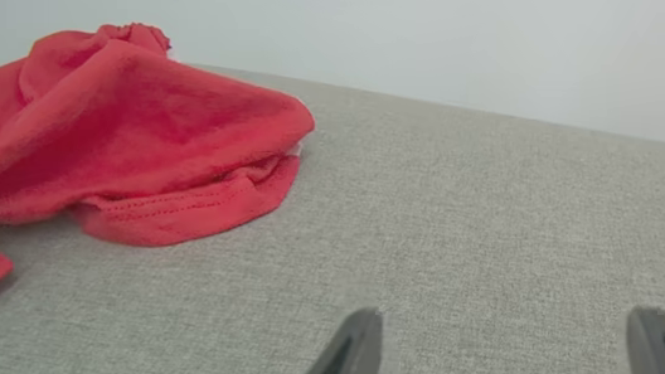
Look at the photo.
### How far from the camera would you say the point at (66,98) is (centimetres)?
27.1 centimetres

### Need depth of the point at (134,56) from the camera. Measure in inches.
11.1 inches

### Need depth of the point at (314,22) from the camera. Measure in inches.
24.4 inches

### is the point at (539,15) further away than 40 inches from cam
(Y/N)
N

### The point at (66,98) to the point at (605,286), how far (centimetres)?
22.4 centimetres

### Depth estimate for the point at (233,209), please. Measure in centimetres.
28.5 centimetres

